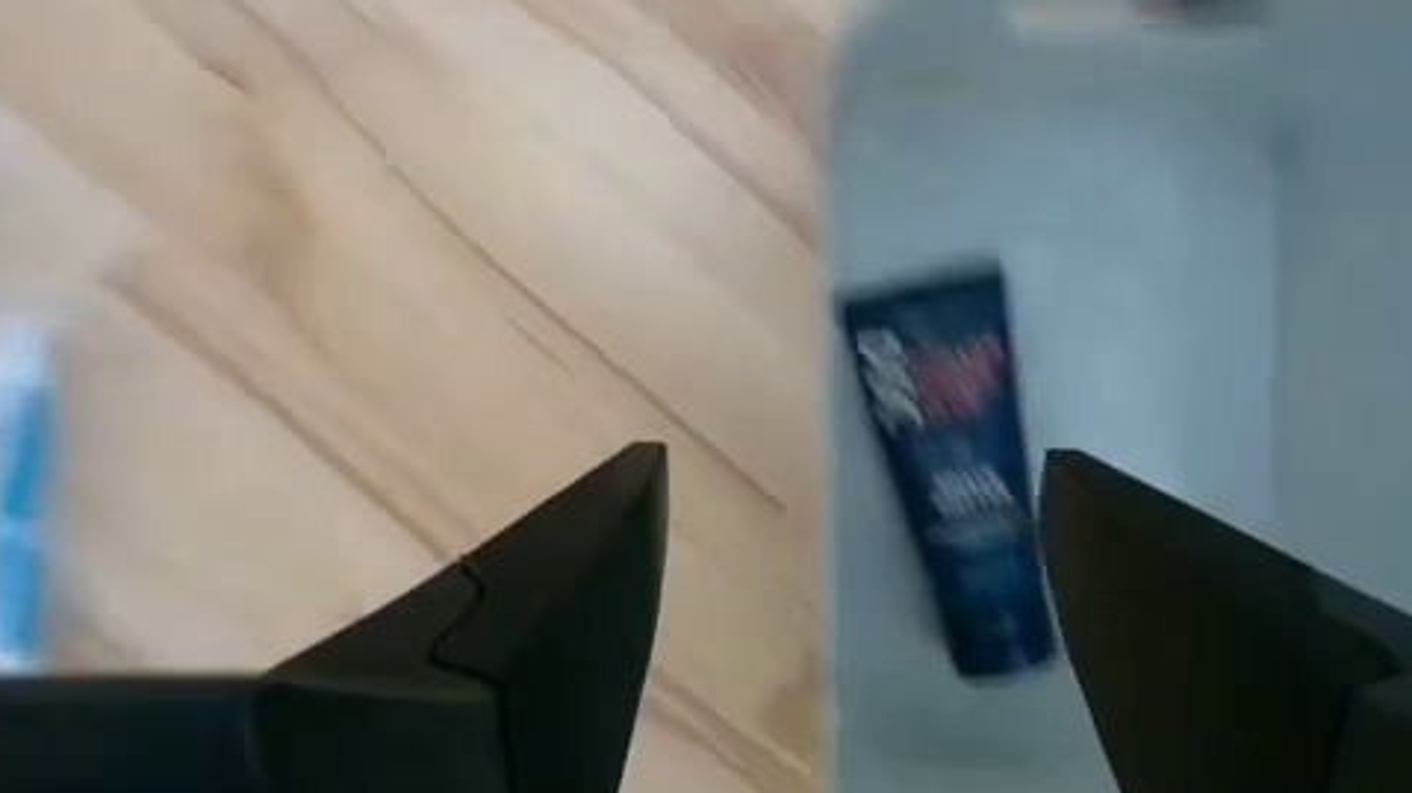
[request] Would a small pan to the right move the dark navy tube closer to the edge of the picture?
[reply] No.
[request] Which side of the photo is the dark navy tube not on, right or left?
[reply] Left.
